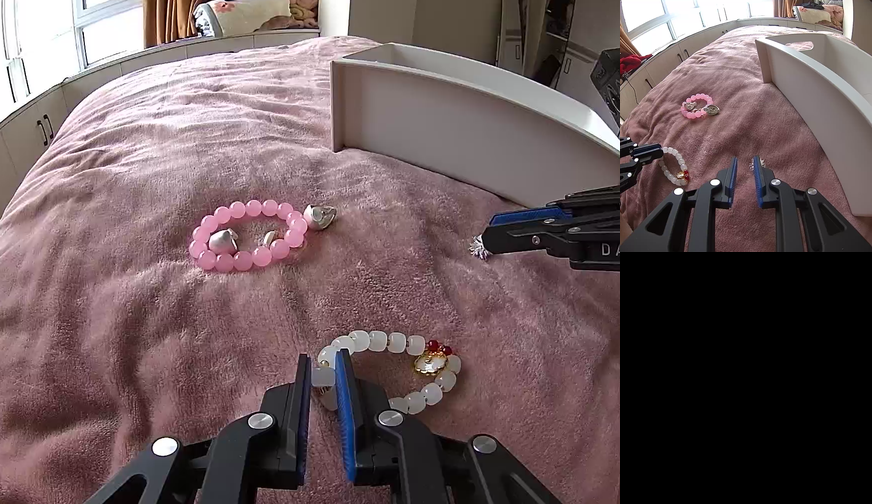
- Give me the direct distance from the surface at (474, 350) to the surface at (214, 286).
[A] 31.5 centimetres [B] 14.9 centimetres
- [B]
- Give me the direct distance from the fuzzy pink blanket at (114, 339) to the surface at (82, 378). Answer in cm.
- 2.9 centimetres
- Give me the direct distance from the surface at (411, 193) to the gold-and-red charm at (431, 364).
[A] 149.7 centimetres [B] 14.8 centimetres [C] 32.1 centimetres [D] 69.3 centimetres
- [B]
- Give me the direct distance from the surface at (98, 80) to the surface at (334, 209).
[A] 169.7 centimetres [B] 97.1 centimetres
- [A]
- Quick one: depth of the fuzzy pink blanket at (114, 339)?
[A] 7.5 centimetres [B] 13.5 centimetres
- [B]
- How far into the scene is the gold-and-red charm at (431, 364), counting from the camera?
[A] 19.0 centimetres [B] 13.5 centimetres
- [B]
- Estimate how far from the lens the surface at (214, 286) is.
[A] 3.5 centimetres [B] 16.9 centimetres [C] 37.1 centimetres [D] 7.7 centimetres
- [B]
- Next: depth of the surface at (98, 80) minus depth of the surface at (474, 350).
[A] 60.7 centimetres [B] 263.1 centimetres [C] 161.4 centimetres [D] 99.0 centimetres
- [D]
